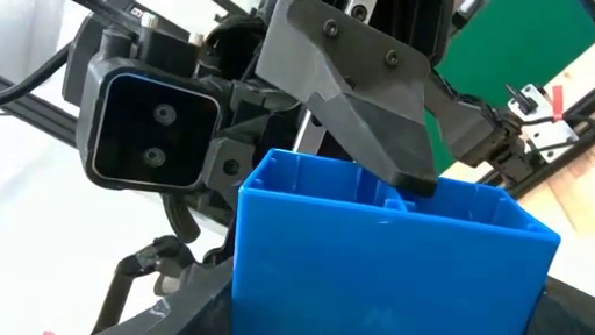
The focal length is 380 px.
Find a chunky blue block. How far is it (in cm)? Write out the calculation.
Pixel: (391, 278)
Endpoints: (236, 245), (537, 295)
Size in the image = sqrt((537 - 236)^2 + (295 - 245)^2) = 305 px
True size ≈ 6.4 cm
Depth = focal length * true size / size in the image = 380 * 6.4 / 305 = 8.0 cm
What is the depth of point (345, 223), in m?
0.074
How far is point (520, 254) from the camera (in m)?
0.076
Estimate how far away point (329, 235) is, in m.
0.075
